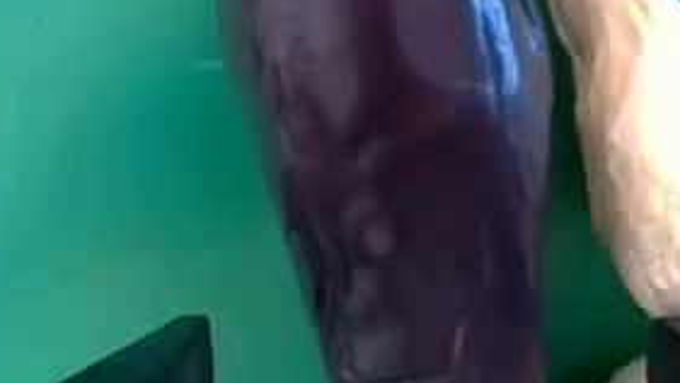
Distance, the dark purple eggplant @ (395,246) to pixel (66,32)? 6.6 cm
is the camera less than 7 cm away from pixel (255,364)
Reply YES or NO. NO
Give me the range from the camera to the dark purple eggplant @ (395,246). 9.6 cm
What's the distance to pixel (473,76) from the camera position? 8.9 cm
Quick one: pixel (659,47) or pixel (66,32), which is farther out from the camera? pixel (66,32)
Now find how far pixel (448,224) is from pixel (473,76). 1.8 cm
